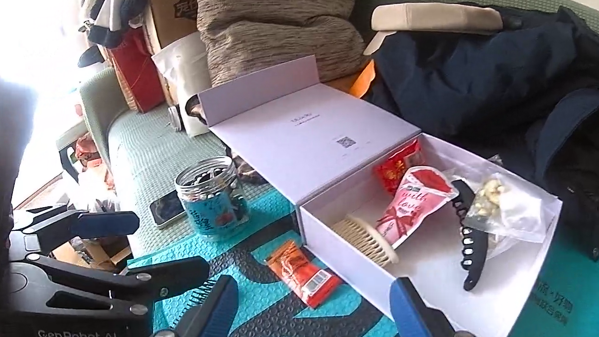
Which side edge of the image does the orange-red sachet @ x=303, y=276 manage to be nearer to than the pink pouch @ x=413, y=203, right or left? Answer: Left.
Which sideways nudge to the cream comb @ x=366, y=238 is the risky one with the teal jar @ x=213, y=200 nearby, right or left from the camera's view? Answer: Left.
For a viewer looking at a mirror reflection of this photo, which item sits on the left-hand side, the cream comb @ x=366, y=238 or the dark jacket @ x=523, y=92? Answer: The dark jacket.
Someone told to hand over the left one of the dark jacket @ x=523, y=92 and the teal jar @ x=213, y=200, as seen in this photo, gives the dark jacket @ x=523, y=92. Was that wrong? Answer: Yes.
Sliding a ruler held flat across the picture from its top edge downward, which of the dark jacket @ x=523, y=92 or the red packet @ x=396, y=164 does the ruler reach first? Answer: The dark jacket.
